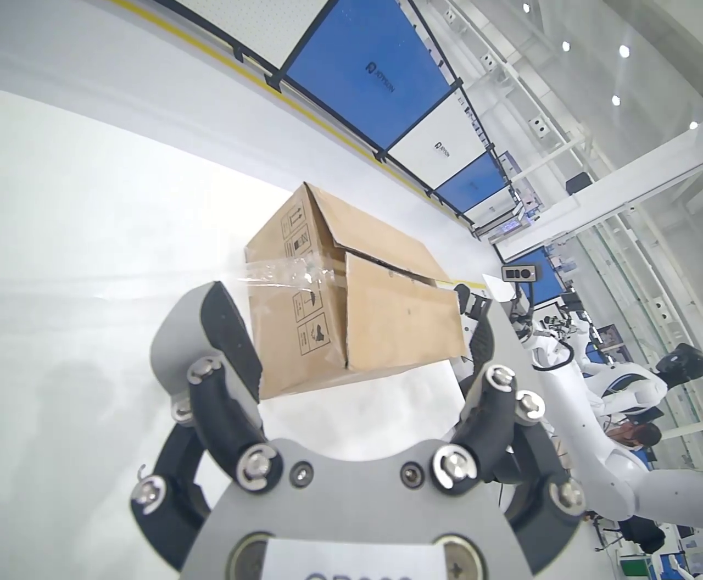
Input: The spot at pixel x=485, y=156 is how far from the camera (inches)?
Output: Roughly 146.4 inches.
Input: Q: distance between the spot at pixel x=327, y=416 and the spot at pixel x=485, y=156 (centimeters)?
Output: About 435.4 centimeters, straight-line.
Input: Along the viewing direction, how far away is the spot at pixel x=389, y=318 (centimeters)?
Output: Around 32.9 centimeters.
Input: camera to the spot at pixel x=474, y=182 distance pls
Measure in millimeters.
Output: 4248 millimeters.
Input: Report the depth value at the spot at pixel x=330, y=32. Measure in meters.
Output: Maybe 1.860 meters.
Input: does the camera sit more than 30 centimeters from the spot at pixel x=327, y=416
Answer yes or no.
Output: yes
